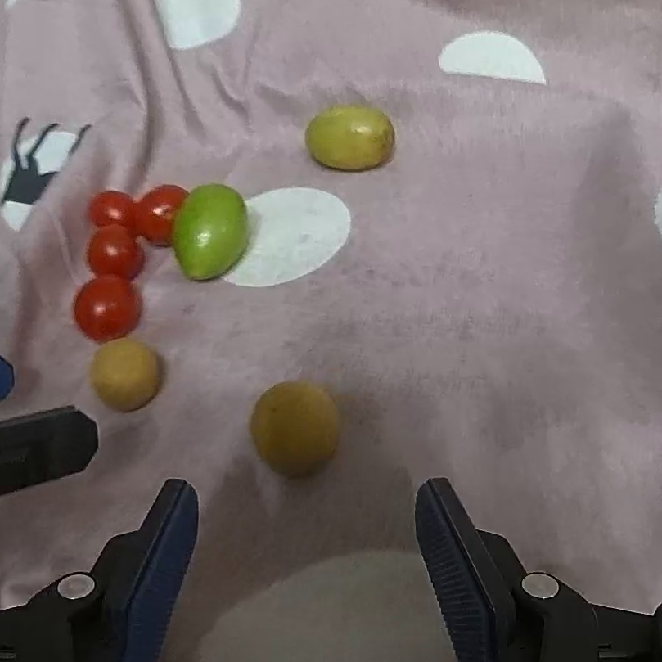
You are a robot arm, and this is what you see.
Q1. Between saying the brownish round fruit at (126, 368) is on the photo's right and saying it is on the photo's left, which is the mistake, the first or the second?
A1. The first.

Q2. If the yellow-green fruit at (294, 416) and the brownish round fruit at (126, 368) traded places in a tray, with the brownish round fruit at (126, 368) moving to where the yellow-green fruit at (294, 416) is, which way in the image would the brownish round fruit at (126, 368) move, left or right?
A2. Right.

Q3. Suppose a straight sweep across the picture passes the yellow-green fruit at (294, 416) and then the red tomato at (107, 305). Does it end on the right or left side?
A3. Left.

